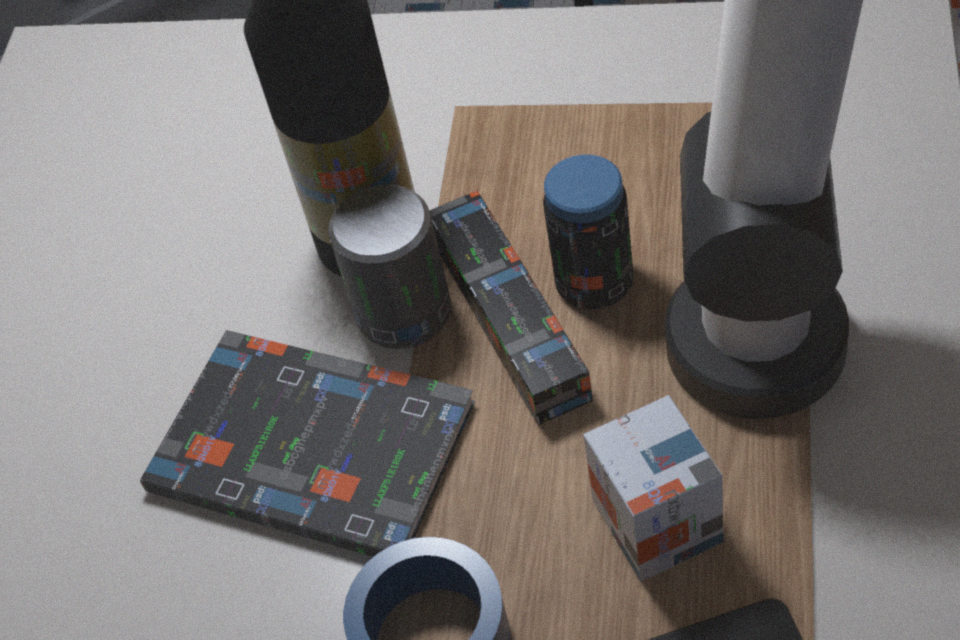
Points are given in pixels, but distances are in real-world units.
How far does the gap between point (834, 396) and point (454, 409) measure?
0.270 meters

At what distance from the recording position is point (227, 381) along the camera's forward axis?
3.747ft

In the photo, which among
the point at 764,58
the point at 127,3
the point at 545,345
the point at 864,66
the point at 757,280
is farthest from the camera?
the point at 127,3

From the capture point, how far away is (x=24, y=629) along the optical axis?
1.056 m

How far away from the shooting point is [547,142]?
4.161 feet

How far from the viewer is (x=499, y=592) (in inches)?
38.16

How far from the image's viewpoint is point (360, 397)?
111.7cm

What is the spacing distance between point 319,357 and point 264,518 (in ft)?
0.451

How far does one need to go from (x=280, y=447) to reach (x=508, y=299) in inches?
7.77

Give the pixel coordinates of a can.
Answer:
(391, 265)

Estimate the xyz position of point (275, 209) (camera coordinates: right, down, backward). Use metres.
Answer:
(-0.169, -0.091, -1.266)

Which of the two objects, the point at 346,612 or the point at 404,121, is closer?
the point at 346,612

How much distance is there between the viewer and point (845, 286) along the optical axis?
1.141m

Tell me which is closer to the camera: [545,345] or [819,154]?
[819,154]

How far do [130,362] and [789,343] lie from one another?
0.502 m

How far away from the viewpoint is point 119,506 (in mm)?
1108

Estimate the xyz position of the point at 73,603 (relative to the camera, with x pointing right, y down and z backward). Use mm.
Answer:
(-282, 197, -1064)

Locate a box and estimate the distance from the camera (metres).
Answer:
(655, 487), 0.955 metres

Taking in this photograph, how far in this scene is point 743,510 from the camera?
1.036m
